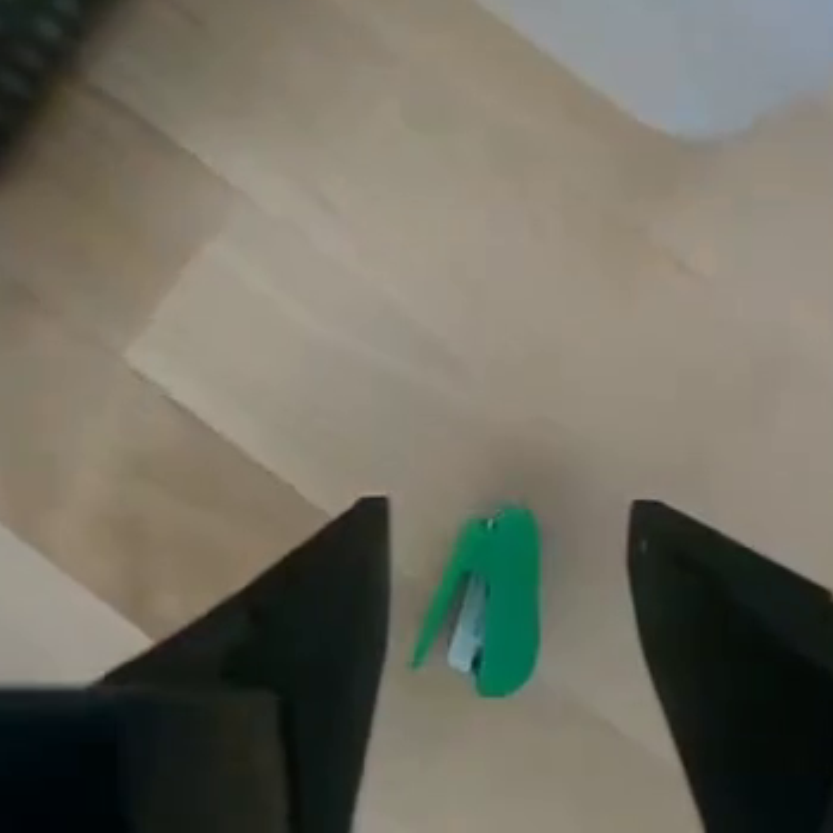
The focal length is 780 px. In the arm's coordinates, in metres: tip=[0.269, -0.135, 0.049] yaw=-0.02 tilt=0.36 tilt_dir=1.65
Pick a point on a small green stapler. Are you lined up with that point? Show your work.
Small green stapler: at (484, 600)
Spot straight below the gripper: (502, 483)
Error right in the picture: about -0.003 m
Error up in the picture: about -0.025 m
Picture right, in the arm's axes = (cos(yaw), sin(yaw)) = (cos(-0.02), sin(-0.02)) = (1.000, -0.020)
Picture up, in the arm's axes = (-sin(yaw), cos(yaw)) = (0.020, 1.000)
Move = error right * picture right + error up * picture up = -0.003 * (1.000, -0.020) + (-0.025) * (0.020, 1.000) = (-0.004, -0.025) m
Goal = tip + move = (0.269, -0.135) + (-0.004, -0.025) = (0.265, -0.160) m
Length of the move = sqrt((-0.004)^2 + (-0.025)^2) = 0.025 m
Lined up (within 0.02 m)? 0.025 >= 0.02, so no
